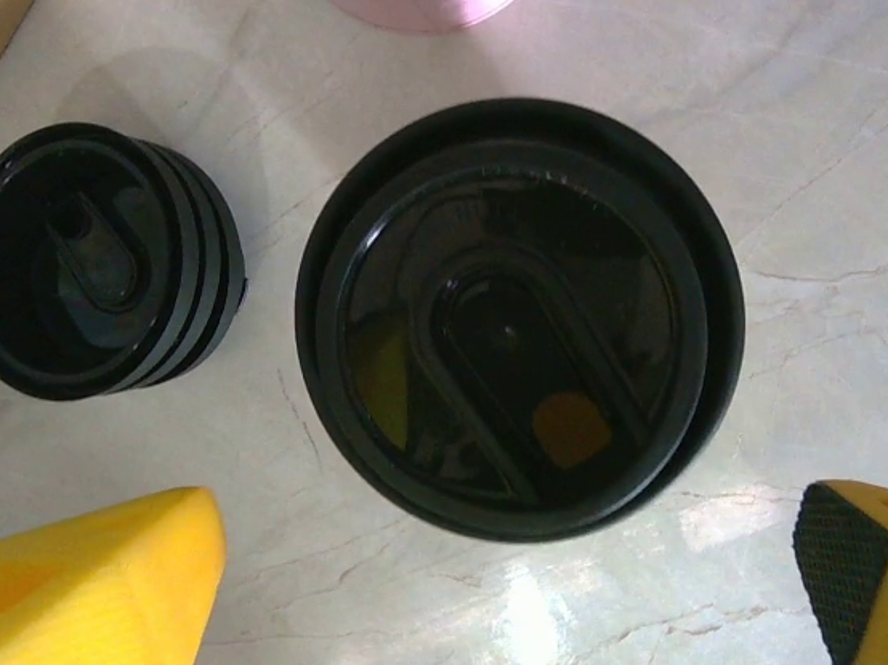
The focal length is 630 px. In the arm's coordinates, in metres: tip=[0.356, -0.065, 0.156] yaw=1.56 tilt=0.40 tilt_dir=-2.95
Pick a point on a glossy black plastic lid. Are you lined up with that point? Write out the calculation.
Glossy black plastic lid: at (516, 319)
Spot straight below the gripper: (521, 460)
Gap right in the image ≈ 0.000 m
Gap up in the image ≈ 0.027 m
Image right, in the arm's axes = (cos(yaw), sin(yaw)) = (cos(1.56), sin(1.56)) = (0.011, 1.000)
Image up, in the arm's axes = (-sin(yaw), cos(yaw)) = (-1.000, 0.011)
Move = gap right * image right + gap up * image up = 0.000 * (0.011, 1.000) + 0.027 * (-1.000, 0.011) = (-0.027, 0.000) m
Target = tip + move = (0.356, -0.065) + (-0.027, 0.000) = (0.329, -0.065) m
Length of the move = sqrt((-0.027)^2 + 0.000^2) = 0.027 m
Lined up (within 0.02 m)? 0.027 >= 0.02, so no
